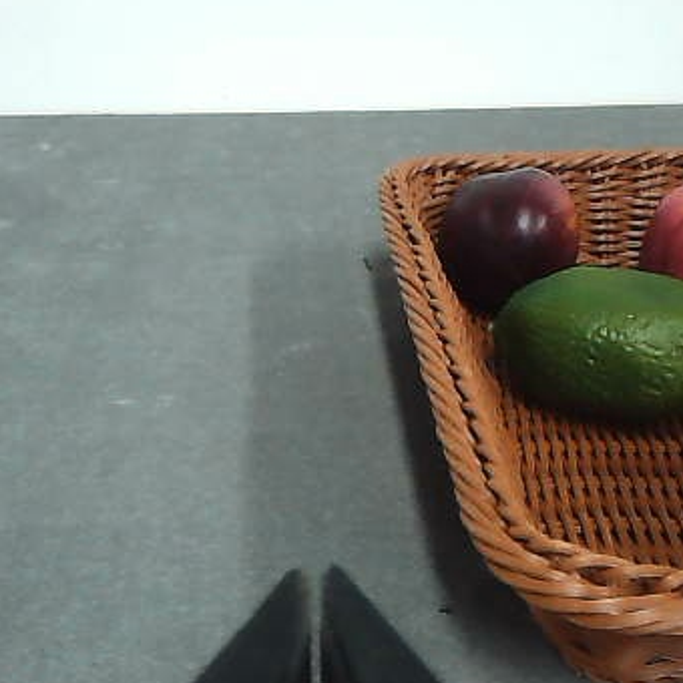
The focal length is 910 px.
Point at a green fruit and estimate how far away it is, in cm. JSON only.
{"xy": [615, 344], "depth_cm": 30.9}
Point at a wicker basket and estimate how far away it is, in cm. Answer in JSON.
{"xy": [593, 517], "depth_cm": 29.7}
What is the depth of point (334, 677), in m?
0.102
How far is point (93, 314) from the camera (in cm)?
42.7
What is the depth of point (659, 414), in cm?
32.0
